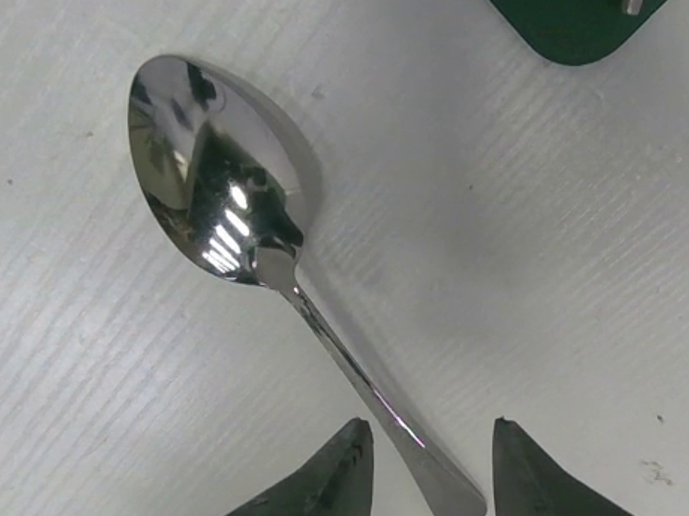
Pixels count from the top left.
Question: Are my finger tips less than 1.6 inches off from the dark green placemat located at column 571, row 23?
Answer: no

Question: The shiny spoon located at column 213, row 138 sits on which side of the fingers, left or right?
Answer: left

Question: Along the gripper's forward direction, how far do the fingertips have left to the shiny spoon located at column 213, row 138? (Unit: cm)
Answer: 5.3 centimetres

